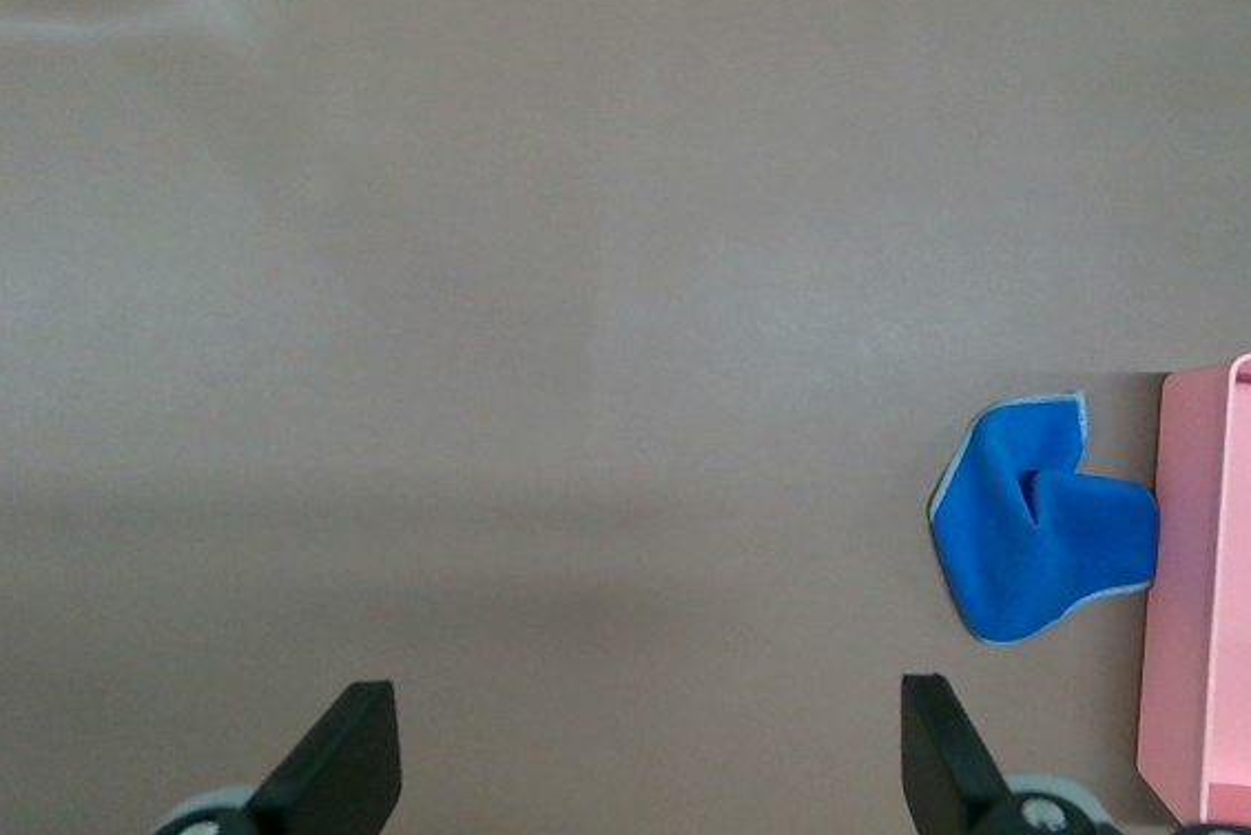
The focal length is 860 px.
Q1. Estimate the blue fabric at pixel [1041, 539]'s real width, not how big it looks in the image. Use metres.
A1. 0.138m

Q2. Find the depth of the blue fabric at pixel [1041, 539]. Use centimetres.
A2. 62.2cm

